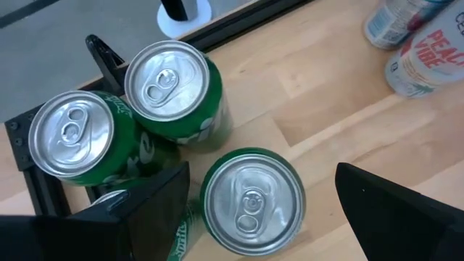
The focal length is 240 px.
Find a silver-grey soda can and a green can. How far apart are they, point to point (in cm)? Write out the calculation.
Silver-grey soda can: pixel (251, 195), depth ≈ 14.2 cm
Green can: pixel (172, 82), depth ≈ 14.9 cm
Gap across the image ≈ 8.6 cm
Depth gap = 14.9 − 14.2 = 0.7 cm
Distance = √(gap across the image² + depth gap²) = √(8.6² + 0.7²) = 8.6 cm
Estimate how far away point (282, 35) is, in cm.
28.5
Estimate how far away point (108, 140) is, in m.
0.145
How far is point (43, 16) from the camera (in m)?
1.423
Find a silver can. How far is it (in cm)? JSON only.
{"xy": [400, 17], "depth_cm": 22.4}
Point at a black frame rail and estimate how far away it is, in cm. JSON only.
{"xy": [264, 10], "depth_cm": 27.8}
